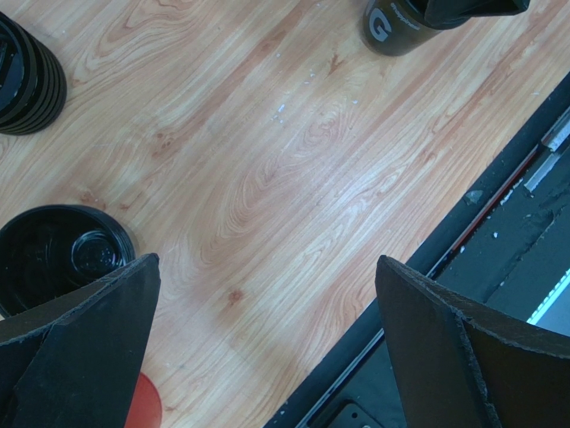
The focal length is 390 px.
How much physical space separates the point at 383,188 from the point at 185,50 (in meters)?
0.25

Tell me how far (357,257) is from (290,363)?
13.3 centimetres

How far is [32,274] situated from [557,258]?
536 millimetres

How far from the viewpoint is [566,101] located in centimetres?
47.5

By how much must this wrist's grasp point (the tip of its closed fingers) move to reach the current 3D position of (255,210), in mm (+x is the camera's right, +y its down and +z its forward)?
(-24, -24, 248)

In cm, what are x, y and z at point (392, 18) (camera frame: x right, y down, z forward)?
(9.8, -17.8, 35.5)

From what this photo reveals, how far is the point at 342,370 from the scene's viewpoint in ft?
1.40

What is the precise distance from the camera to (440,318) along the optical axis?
0.309 feet

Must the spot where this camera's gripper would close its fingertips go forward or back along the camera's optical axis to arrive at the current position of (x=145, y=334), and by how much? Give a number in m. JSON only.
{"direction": "back", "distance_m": 0.020}

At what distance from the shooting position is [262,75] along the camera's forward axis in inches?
15.58

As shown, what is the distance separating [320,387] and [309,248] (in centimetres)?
15.5

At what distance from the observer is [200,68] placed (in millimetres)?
384

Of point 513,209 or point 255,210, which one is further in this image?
point 513,209

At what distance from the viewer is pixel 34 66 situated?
28.3 cm

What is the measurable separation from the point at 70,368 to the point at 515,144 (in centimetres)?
51.8

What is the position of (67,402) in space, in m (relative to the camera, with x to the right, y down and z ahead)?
(-0.046, 0.040, 0.079)

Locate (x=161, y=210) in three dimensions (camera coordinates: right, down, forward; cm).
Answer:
(-12.3, -0.4, 37.9)

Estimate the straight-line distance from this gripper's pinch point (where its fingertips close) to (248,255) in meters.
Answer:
0.25

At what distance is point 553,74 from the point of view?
45.9cm

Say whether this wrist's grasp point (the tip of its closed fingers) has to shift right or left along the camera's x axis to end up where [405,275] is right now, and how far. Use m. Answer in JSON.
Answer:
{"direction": "right", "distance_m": 0.044}

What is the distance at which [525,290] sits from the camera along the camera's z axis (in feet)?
1.47

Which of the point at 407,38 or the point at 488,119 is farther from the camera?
the point at 488,119

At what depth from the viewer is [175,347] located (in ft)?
1.26

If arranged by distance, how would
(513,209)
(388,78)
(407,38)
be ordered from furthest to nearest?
(513,209) → (388,78) → (407,38)

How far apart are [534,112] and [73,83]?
50.0 centimetres

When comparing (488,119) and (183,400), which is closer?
(183,400)

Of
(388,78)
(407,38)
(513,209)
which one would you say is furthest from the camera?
(513,209)
